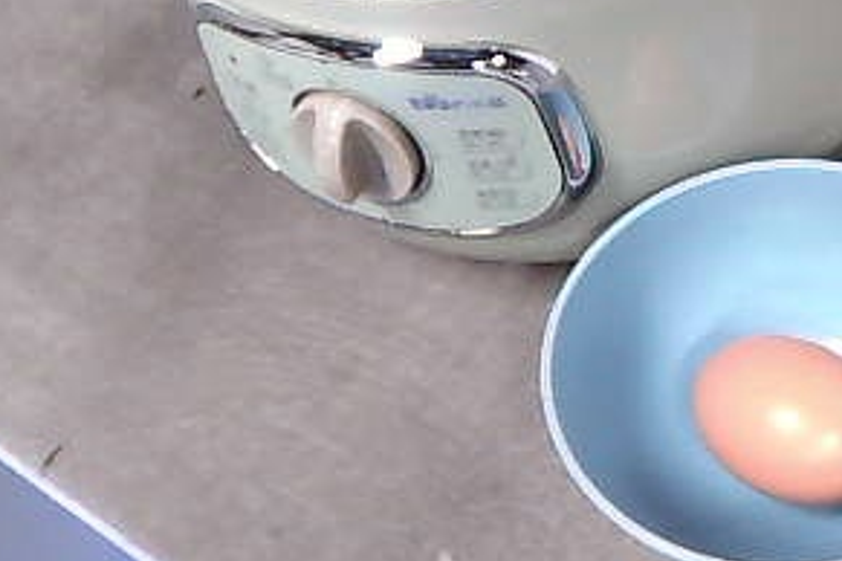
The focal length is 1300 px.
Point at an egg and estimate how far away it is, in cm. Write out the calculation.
Location: (791, 412)
Endpoints: (763, 489), (832, 351)
Span in the image = sqrt((832 - 763)^2 + (489 - 351)^2) = 154 px
Physical span ≈ 4.1 cm
Depth = focal length * physical span / span in the image = 1300 * 4.1 / 154 = 34.6 cm
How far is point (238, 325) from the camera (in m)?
0.447
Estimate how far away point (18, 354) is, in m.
0.464
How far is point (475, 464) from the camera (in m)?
0.398
